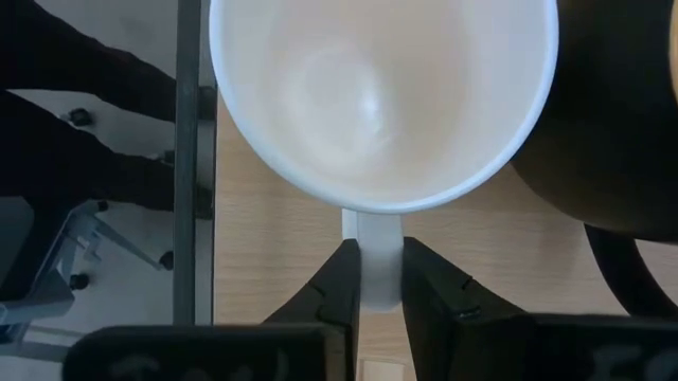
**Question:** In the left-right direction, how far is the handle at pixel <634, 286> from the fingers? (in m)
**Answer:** 0.114m to the right.

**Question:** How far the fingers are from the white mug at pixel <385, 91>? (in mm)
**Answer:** I'd put it at 56mm.

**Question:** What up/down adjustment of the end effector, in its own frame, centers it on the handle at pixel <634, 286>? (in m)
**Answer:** The TCP, moving up or down in the gripper frame to center on the handle at pixel <634, 286>, needs to go 0.032m down.

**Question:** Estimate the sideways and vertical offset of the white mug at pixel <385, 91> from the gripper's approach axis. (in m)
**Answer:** Move the gripper 0.005m to the right and 0.046m up.

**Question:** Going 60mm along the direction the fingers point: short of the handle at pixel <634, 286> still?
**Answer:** no

